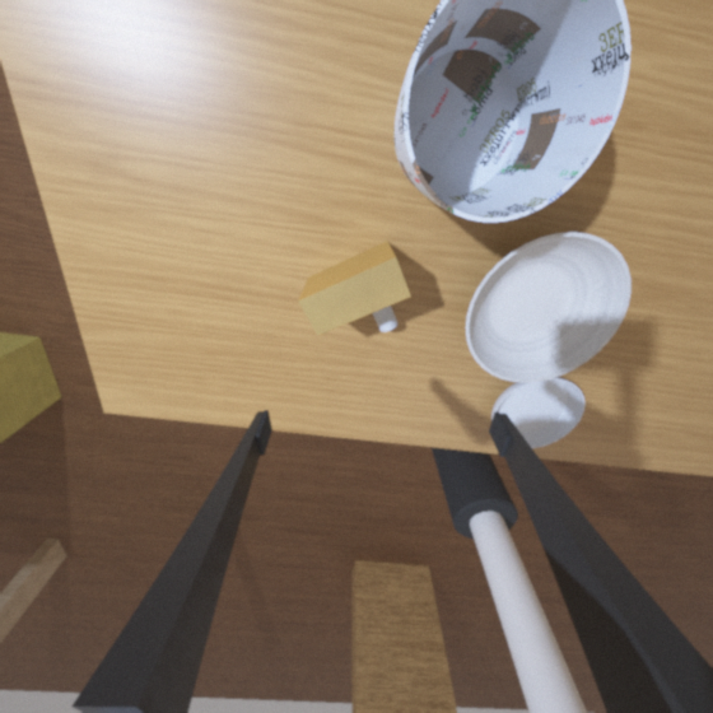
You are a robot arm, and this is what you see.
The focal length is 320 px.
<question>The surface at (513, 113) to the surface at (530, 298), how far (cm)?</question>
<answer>15.1</answer>
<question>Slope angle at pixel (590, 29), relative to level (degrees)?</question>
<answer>88</answer>
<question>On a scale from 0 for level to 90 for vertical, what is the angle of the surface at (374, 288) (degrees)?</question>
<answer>0</answer>
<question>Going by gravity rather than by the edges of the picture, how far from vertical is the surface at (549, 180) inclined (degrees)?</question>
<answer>2</answer>
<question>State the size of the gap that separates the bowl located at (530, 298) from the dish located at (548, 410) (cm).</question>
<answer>1.5</answer>
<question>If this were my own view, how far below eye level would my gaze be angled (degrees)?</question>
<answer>61</answer>
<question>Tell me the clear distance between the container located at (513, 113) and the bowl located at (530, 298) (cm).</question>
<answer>4.6</answer>
